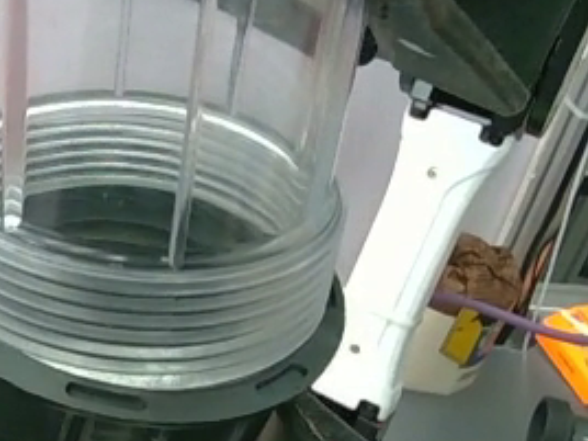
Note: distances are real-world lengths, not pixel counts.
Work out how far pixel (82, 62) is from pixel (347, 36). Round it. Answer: About 3 cm.
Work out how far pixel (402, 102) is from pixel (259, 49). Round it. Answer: About 73 cm.
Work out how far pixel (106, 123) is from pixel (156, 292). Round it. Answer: About 2 cm.
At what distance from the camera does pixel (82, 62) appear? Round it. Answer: About 8 cm.
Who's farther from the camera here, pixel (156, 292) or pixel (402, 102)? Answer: Pixel (402, 102).
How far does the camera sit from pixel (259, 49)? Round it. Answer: About 9 cm.
